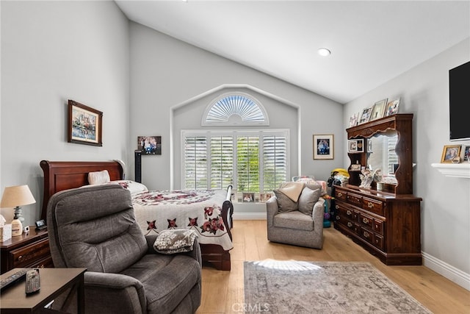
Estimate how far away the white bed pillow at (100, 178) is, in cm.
346.0
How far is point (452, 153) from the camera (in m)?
2.469
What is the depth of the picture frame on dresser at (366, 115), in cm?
394.1
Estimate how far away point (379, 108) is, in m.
3.616
